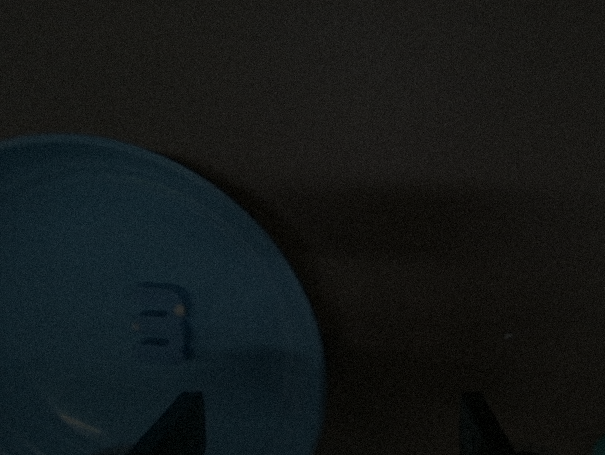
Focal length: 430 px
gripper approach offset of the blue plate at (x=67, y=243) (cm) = 3.3
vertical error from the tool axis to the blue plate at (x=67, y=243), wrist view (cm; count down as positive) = -5.7
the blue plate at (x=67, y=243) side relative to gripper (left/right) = left
